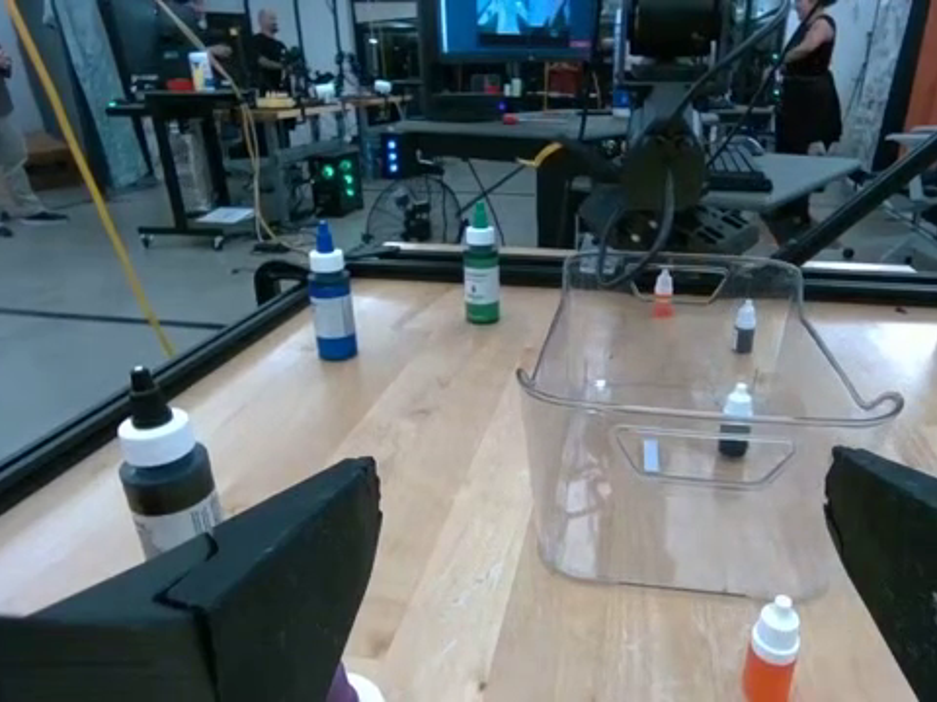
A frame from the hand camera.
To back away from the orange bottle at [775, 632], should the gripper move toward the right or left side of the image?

left

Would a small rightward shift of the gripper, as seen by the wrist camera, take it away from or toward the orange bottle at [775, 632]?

toward

